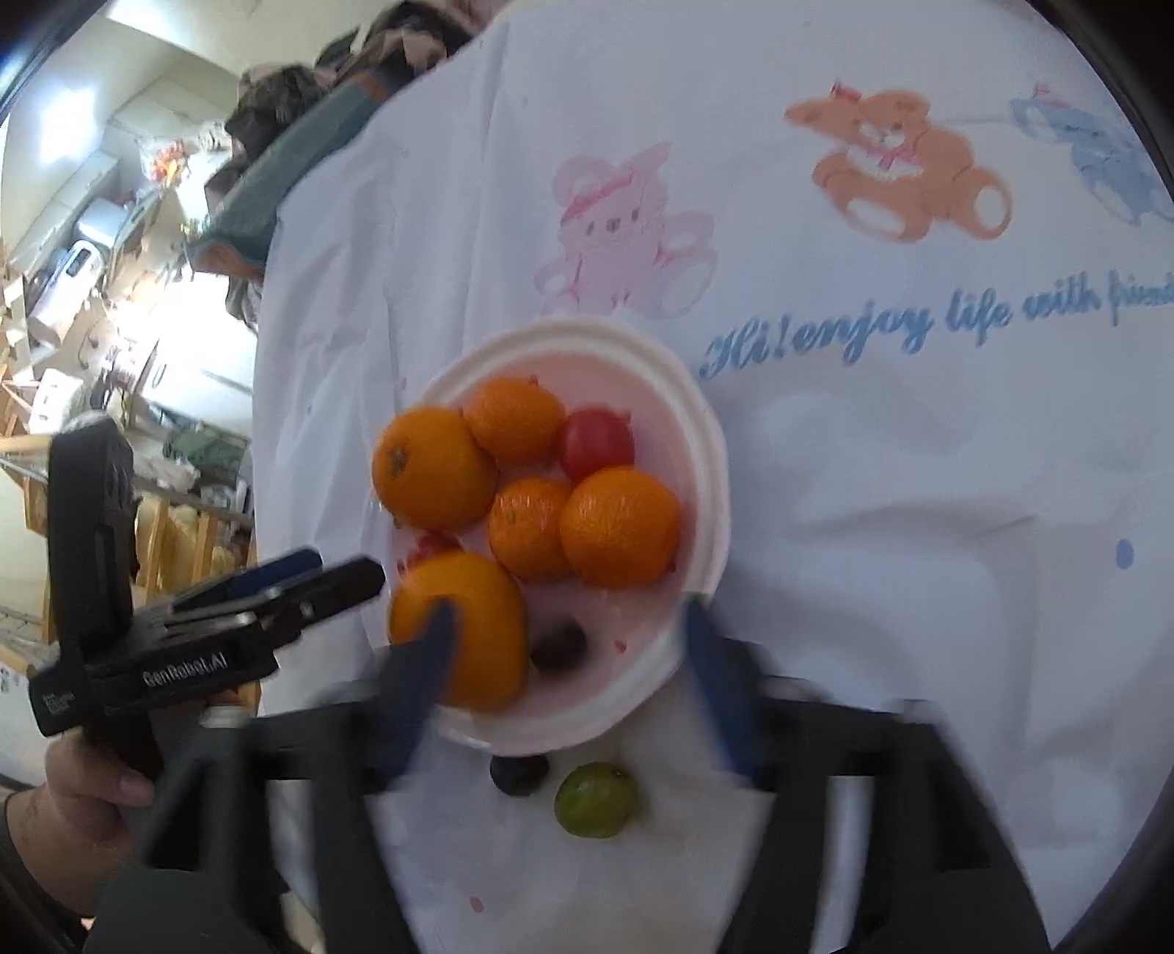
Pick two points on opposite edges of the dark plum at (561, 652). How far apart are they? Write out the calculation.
Physical size ≈ 2.0 cm
Edge pixels: (544, 633), (577, 669)
Size in the image = √((577 - 544)² + (669 - 633)²) = 49 px
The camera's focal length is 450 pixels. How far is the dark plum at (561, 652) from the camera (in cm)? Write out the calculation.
Distance from the camera = focal length · physical size / size in the image = 450 · 2.0 / 49 = 18.4 cm
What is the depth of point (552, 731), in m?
0.151
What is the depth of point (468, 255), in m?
0.289
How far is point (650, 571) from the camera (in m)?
0.149
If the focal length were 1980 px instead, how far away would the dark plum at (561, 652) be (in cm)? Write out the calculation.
Distance from the camera = focal length · physical size / size in the image = 1980 · 2.0 / 49 = 80.8 cm
